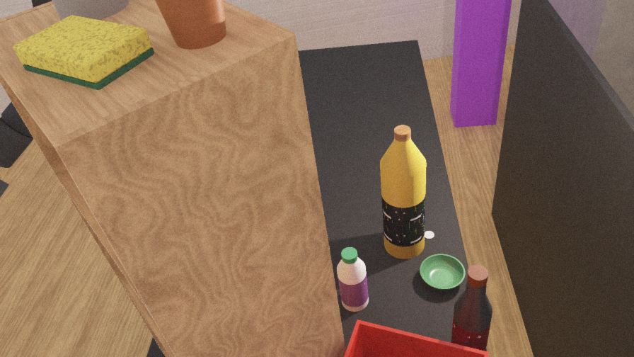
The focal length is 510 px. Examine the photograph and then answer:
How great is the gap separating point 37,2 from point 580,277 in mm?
1383

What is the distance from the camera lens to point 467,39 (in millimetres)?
2592

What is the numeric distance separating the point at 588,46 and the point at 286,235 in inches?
70.61

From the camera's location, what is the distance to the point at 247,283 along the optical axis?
1.887 feet

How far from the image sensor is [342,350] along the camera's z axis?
2.616 feet

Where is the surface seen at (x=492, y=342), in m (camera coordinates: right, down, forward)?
(0.663, 0.618, 1.931)

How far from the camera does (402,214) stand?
101.6 centimetres

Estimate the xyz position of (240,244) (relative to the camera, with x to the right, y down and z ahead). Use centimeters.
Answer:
(-8.0, 7.0, 53.9)

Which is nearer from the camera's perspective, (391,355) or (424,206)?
(391,355)

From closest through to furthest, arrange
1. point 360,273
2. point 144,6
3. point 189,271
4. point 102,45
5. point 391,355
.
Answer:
point 102,45, point 189,271, point 144,6, point 391,355, point 360,273

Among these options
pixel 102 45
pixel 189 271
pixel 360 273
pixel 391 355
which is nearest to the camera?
pixel 102 45

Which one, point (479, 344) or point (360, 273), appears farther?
point (360, 273)

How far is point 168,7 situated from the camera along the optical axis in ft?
1.426

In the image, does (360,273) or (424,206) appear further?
(424,206)

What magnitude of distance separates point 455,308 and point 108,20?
2.151ft

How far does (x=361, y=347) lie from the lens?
0.845m

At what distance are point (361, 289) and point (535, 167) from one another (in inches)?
39.38

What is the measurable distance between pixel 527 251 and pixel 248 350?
1496mm

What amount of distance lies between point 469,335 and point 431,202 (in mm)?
435

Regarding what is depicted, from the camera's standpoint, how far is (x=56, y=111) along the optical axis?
408 mm

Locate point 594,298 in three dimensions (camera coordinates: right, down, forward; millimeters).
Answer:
(703, 304, 1296)

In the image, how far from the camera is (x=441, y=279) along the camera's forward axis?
104.8 cm

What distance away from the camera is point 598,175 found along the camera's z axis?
1231mm
